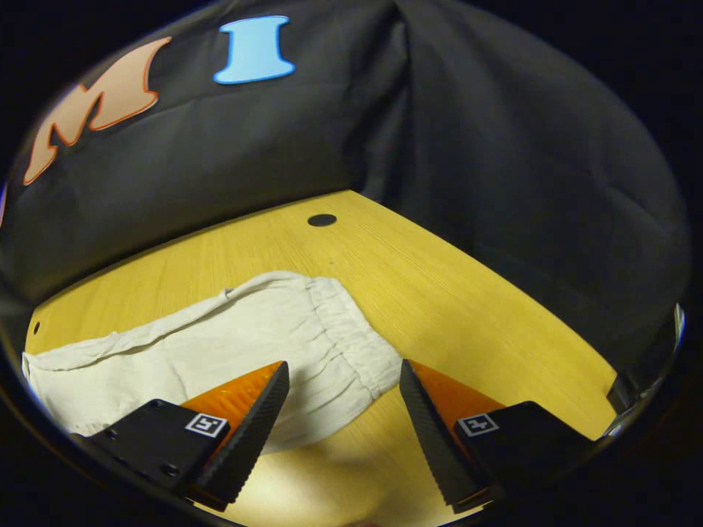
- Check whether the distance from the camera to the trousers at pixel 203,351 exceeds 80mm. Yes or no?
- yes
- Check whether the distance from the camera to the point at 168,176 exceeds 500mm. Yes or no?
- no
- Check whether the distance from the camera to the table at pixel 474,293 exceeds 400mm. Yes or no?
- no
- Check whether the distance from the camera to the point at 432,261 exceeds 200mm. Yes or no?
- yes
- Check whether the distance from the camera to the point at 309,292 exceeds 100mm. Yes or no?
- yes
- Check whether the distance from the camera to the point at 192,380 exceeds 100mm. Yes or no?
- yes
